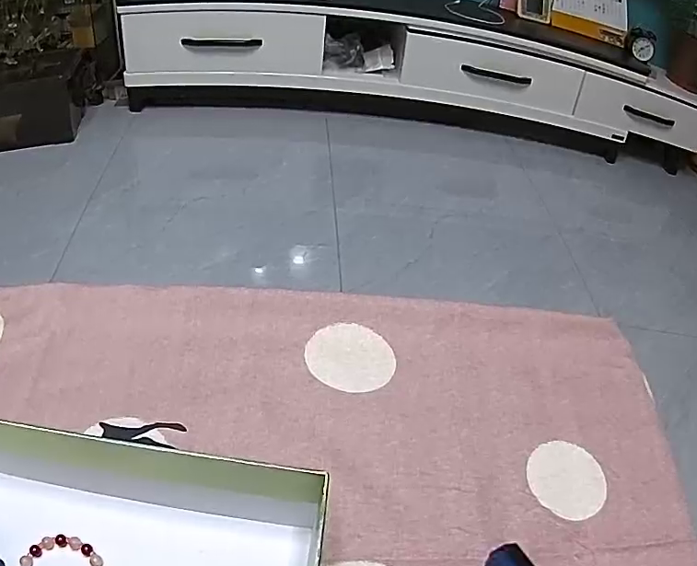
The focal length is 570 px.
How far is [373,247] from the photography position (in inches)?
50.70

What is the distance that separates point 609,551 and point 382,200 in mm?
1169

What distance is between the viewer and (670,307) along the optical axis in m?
1.330

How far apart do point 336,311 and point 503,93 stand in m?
1.488

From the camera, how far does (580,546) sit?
13.71 inches

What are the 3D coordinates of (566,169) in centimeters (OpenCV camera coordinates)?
(73.0, -39.6, 177.4)

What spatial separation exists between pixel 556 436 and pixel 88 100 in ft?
5.802

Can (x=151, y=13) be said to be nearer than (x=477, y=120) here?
Yes

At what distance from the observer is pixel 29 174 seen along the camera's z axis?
138.2cm

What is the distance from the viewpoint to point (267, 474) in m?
0.288

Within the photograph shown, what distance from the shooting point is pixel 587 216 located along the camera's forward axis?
157.5cm

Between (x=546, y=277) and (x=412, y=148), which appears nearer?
(x=546, y=277)

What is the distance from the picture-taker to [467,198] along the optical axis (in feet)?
4.983

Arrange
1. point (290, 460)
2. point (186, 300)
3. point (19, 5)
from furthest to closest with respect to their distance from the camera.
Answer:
1. point (19, 5)
2. point (186, 300)
3. point (290, 460)

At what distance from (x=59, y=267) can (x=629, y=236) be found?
1524 mm

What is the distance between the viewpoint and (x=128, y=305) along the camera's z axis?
0.449 meters

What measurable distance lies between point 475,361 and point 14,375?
1.232ft

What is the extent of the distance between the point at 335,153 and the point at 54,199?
770 mm

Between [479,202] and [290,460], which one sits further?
[479,202]

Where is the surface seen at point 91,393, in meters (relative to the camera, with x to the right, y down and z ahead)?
(-0.191, 0.079, 0.386)

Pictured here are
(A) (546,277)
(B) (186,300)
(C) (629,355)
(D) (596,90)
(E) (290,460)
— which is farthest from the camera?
(D) (596,90)

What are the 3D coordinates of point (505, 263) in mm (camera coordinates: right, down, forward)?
(377, -55, 1326)

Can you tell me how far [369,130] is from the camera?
5.662 ft
